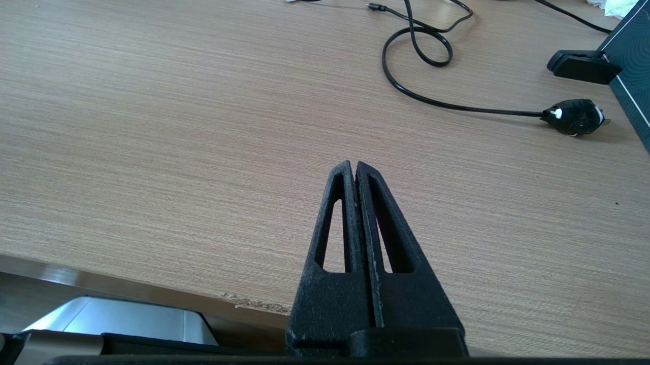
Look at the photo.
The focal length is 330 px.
Distance from pixel x=539, y=185 to the table located at x=153, y=126? -> 31.0 centimetres
What's the camera's distance to the table located at x=153, y=126? -> 25.7 centimetres
Let me know the depth of pixel x=539, y=185. -> 25.8 centimetres
Which is farther from the spot the photo was taken from, pixel x=239, y=266 or pixel x=296, y=123? -> pixel x=296, y=123
Report the depth difference of pixel x=19, y=38 with respect to pixel x=445, y=172. -> 4.6 centimetres
